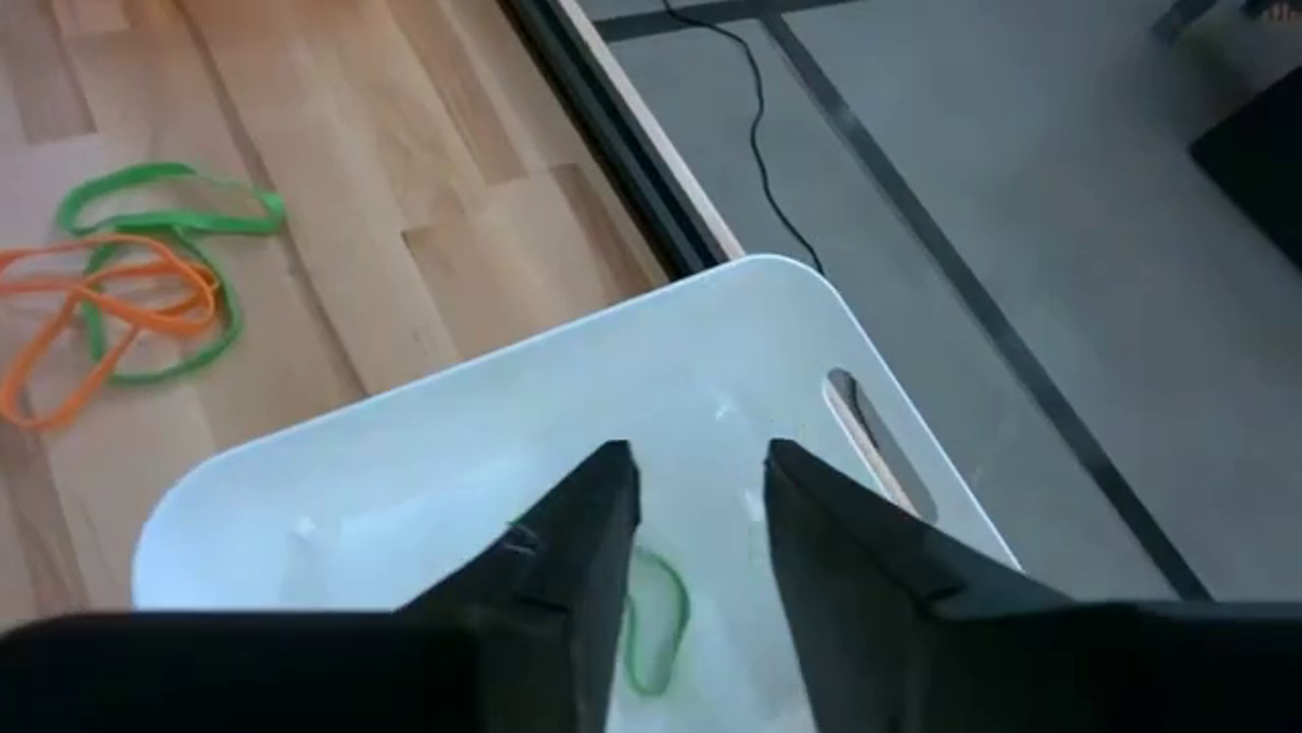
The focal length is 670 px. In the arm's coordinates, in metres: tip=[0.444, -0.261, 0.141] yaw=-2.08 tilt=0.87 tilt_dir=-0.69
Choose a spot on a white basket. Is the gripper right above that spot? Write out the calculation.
White basket: at (509, 426)
Spot straight below the gripper: (593, 601)
Error right in the image: about -0.034 m
Error up in the image: about 0.047 m
Image right, in the arm's axes = (cos(yaw), sin(yaw)) = (cos(-2.08), sin(-2.08)) = (-0.487, -0.873)
Image up, in the arm's axes = (-sin(yaw), cos(yaw)) = (0.873, -0.487)
Move = error right * image right + error up * image up = -0.034 * (-0.487, -0.873) + 0.047 * (0.873, -0.487) = (0.058, 0.007) m
New position = tip + move = (0.444, -0.261) + (0.058, 0.007) = (0.502, -0.254) m
Distance to move = sqrt(0.058^2 + 0.007^2) = 0.058 m
Lined up (within 0.02 m)? 0.058 >= 0.02, so no
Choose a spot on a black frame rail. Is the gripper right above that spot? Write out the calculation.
Black frame rail: at (609, 141)
Spot straight below the gripper: (593, 601)
Error right in the image: about -0.006 m, ignoring height (the point only appears right of the landing spot because of the viewpoint)
Error up in the image: about 0.193 m
Image right, in the arm's axes = (cos(yaw), sin(yaw)) = (cos(-2.08), sin(-2.08)) = (-0.487, -0.873)
Image up, in the arm's axes = (-sin(yaw), cos(yaw)) = (0.873, -0.487)
Move = error right * image right + error up * image up = -0.006 * (-0.487, -0.873) + 0.193 * (0.873, -0.487) = (0.171, -0.089) m
New position = tip + move = (0.444, -0.261) + (0.171, -0.089) = (0.615, -0.350) m
Distance to move = sqrt(0.171^2 + (-0.089)^2) = 0.193 m
Lined up (within 0.02 m)? 0.193 >= 0.02, so no
